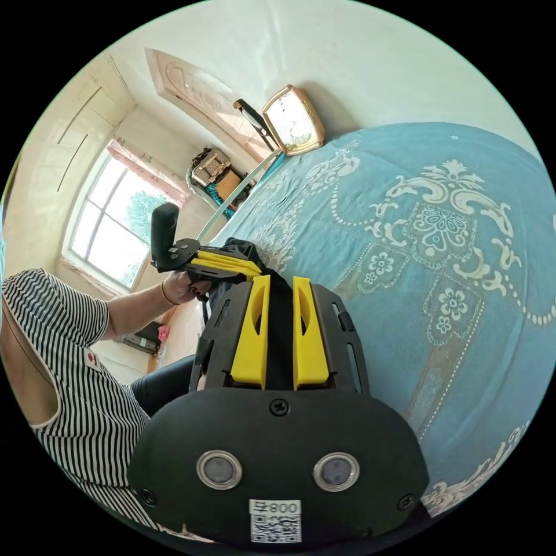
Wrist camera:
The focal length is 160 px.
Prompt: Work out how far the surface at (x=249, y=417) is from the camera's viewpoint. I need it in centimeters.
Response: 4.2 centimeters

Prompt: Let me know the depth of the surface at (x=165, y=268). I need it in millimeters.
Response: 189 millimeters

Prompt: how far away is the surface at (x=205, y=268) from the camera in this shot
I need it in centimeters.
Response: 19.8 centimeters

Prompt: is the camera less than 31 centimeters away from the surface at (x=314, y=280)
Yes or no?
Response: yes

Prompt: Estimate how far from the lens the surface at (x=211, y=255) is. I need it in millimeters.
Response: 214 millimeters

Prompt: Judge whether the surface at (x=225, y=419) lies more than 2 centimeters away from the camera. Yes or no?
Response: yes

